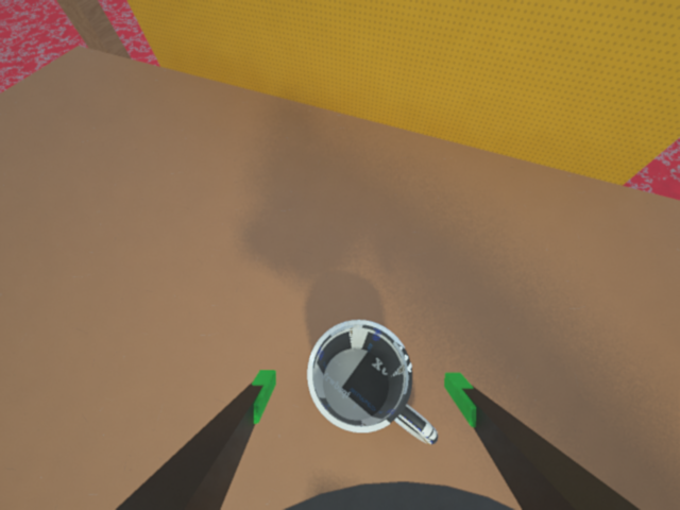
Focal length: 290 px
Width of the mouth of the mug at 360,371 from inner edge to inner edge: 0.07 m
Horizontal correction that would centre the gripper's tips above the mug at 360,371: 0.01 m
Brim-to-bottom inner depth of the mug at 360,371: 0.07 m
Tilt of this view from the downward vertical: 30°
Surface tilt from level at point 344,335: 87°
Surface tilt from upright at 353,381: 90°
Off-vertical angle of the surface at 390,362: 4°
